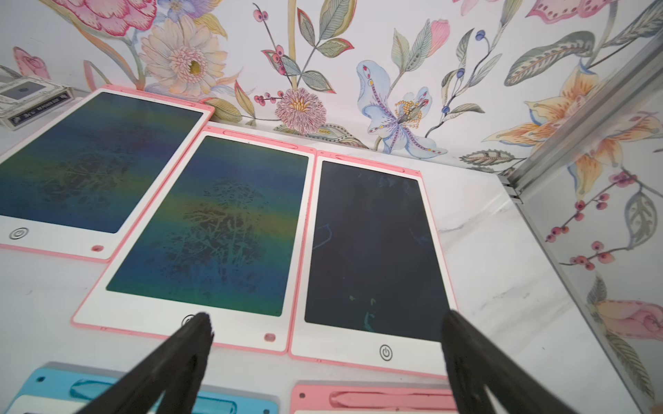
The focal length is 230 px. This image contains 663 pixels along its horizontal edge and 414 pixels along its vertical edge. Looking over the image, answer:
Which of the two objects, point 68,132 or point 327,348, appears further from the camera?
point 68,132

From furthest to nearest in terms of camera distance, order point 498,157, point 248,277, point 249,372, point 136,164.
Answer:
point 498,157, point 136,164, point 248,277, point 249,372

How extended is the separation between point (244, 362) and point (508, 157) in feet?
1.827

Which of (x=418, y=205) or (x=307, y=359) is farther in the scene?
(x=418, y=205)

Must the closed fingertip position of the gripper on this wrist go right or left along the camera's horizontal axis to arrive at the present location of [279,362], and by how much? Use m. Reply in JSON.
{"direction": "left", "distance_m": 0.041}

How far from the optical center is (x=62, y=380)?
0.177 meters

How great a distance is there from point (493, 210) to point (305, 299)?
361 mm

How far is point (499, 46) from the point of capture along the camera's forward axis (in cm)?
33.2

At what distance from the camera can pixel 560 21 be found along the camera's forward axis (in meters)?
0.310

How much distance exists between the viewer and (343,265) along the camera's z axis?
28.2 centimetres

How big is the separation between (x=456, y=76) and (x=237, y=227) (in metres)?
0.388

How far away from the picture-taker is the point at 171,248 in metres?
0.252

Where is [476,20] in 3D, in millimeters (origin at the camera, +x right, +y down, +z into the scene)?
(207, -225, 313)

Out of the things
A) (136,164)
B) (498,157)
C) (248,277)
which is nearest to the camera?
(248,277)

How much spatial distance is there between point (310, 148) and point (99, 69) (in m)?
0.368

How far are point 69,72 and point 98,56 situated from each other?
74 mm

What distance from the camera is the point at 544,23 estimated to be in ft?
1.024

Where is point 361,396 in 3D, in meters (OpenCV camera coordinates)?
(0.033, 0.164, 0.206)

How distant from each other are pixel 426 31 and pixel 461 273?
314 mm

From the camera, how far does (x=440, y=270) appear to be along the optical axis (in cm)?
30.5

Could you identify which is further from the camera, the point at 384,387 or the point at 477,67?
the point at 477,67

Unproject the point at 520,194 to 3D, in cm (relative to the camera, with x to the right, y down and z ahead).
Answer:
(41.2, -0.8, 48.3)

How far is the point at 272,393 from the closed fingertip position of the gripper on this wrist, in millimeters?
153

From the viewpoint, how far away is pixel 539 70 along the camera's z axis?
1.154 feet

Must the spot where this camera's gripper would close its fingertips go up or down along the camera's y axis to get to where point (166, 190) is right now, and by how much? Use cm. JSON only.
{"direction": "up", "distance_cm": 6.1}

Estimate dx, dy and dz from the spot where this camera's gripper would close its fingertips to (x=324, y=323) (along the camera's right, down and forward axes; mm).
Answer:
(0, 68, 141)

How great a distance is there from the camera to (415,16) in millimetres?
313
